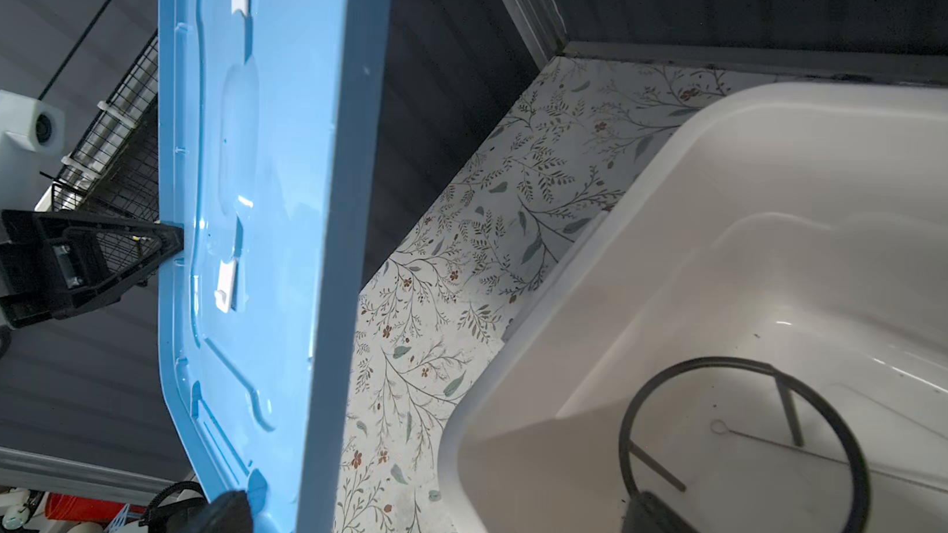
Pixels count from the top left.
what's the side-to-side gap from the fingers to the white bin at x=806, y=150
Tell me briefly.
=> Close to 16.9 centimetres to the right.
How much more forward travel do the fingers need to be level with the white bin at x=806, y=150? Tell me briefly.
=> Close to 12.0 centimetres.
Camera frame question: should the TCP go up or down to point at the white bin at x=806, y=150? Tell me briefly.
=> That's a move up.
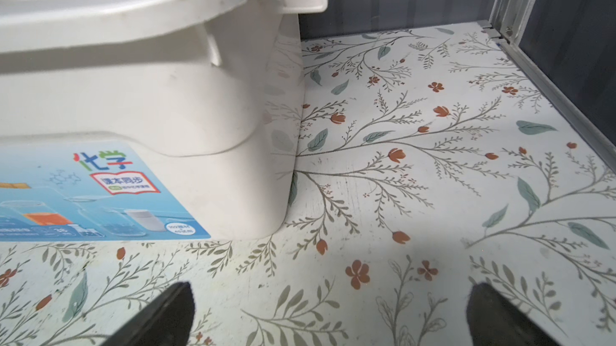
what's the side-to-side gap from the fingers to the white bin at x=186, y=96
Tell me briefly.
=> Close to 5.3 centimetres to the left.
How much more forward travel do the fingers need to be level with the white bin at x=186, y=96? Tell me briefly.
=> Close to 4.1 centimetres.
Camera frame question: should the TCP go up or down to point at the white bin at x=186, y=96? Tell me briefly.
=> That's a move up.
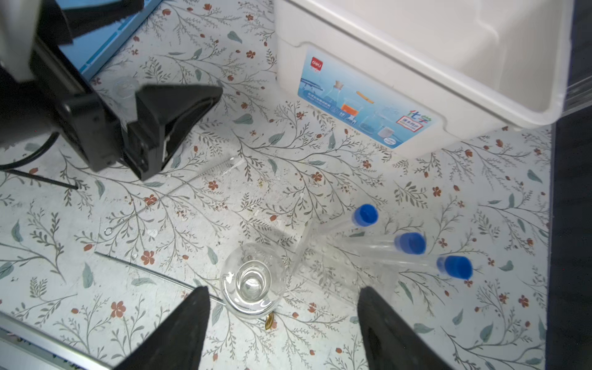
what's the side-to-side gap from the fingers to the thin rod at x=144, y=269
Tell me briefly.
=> Close to 18.5 centimetres to the left.
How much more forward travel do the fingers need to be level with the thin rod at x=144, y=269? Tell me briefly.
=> Close to 13.7 centimetres.
